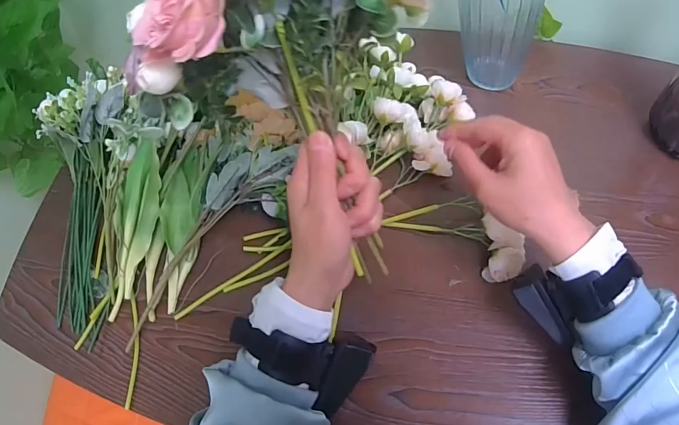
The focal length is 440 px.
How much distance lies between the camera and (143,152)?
17.94 inches

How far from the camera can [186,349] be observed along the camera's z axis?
402 millimetres

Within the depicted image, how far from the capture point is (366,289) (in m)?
0.410

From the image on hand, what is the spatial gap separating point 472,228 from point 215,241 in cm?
26.8

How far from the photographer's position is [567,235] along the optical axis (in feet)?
0.906

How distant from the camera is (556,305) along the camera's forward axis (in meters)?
0.308

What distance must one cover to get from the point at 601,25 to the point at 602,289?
0.489m

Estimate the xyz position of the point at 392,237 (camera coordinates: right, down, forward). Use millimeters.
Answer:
(53, 25, 432)

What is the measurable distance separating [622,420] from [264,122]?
0.414 metres

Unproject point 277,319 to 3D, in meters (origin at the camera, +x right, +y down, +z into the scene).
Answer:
(-0.046, 0.077, 0.310)

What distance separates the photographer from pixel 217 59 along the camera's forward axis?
25.4 centimetres

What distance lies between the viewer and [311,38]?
28.2 centimetres

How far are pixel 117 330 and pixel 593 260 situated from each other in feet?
1.507

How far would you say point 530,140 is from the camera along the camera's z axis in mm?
289

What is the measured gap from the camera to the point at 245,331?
1.051 feet

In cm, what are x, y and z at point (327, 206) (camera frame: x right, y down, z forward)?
(-0.8, -0.4, 30.0)
